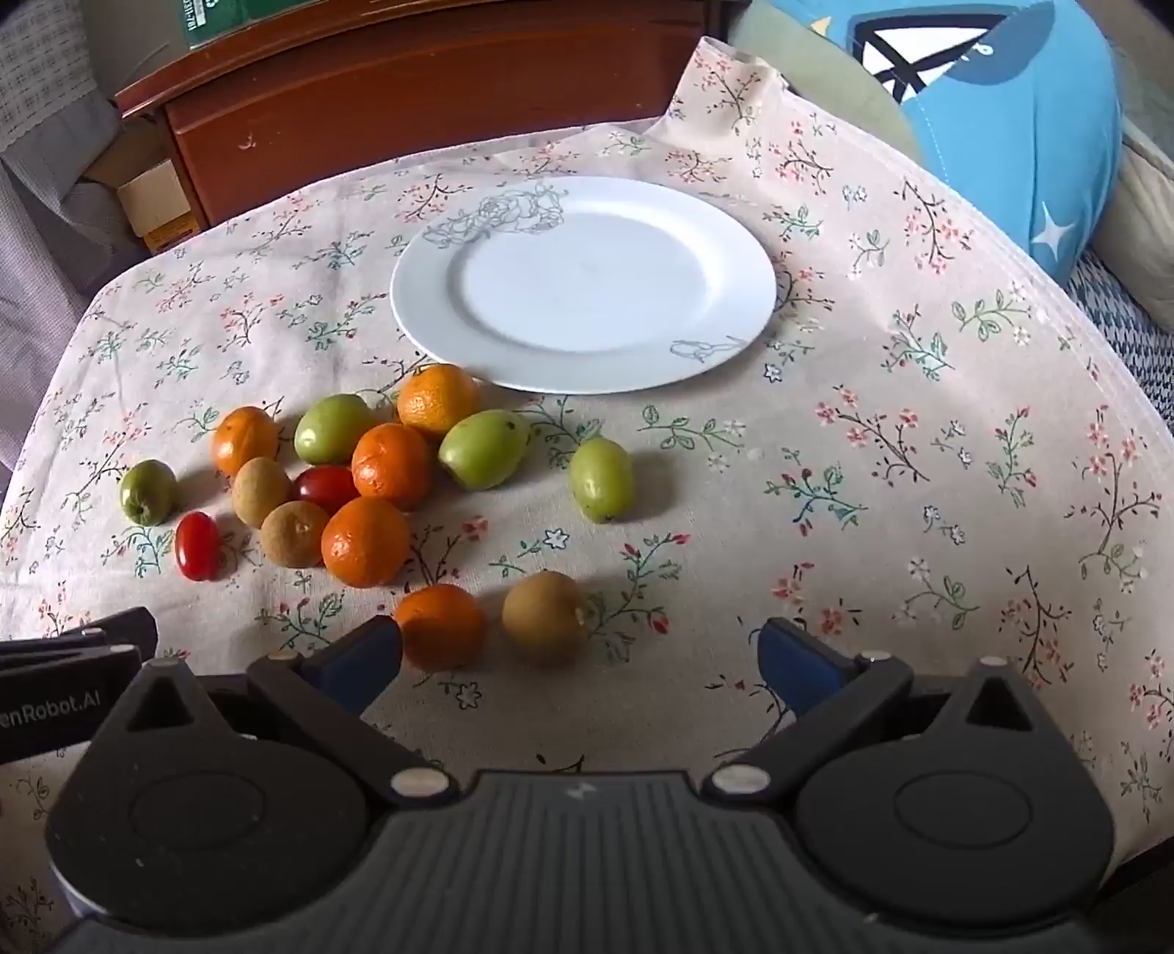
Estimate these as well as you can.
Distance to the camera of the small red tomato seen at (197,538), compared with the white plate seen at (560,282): closer.
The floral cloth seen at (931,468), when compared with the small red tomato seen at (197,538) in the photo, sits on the right.
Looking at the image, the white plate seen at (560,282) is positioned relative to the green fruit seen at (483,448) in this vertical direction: up.
